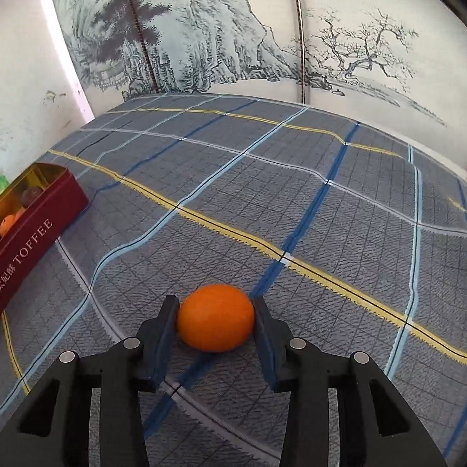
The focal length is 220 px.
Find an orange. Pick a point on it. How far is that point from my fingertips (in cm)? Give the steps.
Where the fingertips would meet: at (215, 303), depth ≈ 12.9 cm
Orange: at (215, 318), depth ≈ 9.6 cm
Forward = object depth - fingertip depth = 9.6 - 12.9 = -3.3 cm
Right of the fingertips ≈ 0.0 cm
Down from the fingertips ≈ -0.2 cm
Straight-line distance = sqrt(forward^2 + right^2 + down^2) = sqrt((-3.3)^2 + 0.0^2 + (-0.2)^2) = 3.3 cm
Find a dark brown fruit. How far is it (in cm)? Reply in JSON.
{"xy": [31, 193], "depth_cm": 23.1}
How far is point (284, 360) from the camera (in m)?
0.07
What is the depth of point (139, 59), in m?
0.53
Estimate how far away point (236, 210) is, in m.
0.18
